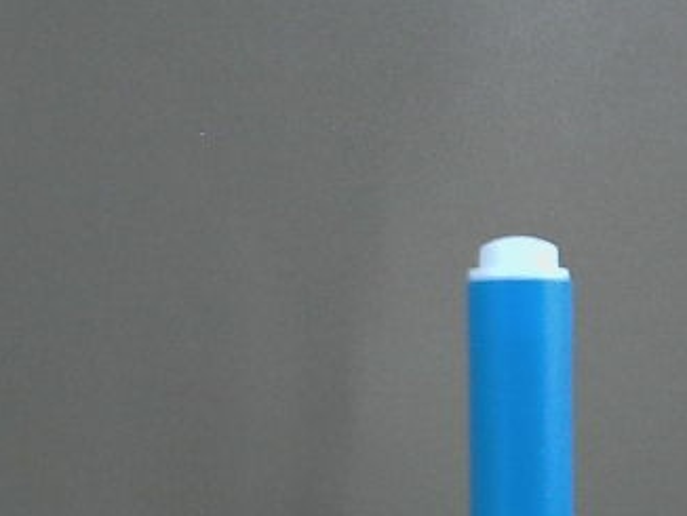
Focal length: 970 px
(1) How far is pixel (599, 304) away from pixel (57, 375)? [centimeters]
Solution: around 16.5 cm
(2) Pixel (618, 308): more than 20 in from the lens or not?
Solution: no
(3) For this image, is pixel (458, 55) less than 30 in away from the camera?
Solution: yes
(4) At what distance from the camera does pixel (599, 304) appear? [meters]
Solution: around 0.294 m
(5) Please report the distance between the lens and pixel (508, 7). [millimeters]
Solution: around 298 mm
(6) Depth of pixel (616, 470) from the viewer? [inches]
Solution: around 11.5 in
